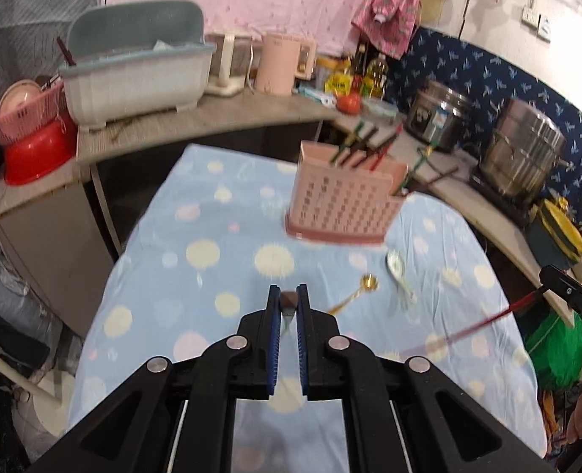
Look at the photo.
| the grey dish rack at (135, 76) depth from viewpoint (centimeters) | 43 |
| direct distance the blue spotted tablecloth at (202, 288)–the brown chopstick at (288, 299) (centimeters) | 24 |
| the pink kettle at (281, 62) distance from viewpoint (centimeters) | 76 |
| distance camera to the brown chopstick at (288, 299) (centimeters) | 12 |
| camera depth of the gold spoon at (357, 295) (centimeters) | 38 |
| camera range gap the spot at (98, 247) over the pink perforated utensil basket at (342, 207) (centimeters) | 19 |
